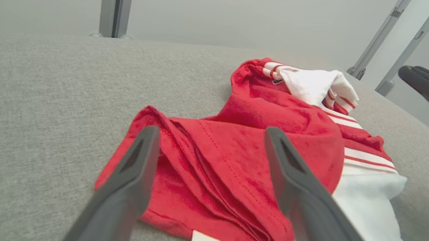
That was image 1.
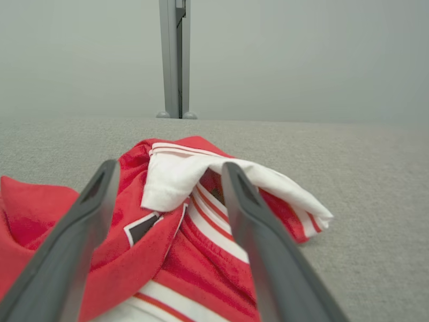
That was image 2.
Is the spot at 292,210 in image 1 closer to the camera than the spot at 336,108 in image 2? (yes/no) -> Yes
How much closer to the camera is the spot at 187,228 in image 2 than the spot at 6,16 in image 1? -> 0.341 m
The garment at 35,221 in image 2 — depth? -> 0.146 m
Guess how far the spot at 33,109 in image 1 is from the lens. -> 0.206 m
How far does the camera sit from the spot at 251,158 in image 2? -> 0.295 m
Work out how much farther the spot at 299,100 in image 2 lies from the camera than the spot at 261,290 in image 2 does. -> 0.581 m
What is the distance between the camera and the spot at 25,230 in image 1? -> 0.140 m
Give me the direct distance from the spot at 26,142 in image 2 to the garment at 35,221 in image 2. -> 0.217 m
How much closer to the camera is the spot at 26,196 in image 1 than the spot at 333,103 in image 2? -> 0.501 m
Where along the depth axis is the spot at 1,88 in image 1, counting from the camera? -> 0.214 m
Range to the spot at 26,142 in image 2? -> 0.305 m
